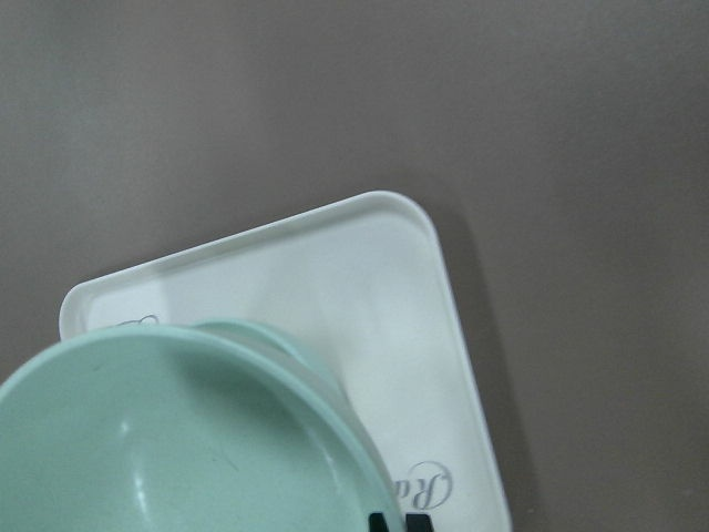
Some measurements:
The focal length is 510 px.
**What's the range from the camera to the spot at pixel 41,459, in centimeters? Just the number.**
19.9

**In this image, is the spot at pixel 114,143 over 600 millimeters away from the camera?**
no

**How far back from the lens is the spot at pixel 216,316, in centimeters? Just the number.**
34.7

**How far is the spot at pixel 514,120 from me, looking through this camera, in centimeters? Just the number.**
26.9

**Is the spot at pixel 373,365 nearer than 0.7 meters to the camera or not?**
yes

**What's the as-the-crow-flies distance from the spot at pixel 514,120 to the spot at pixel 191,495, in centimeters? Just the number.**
23.5

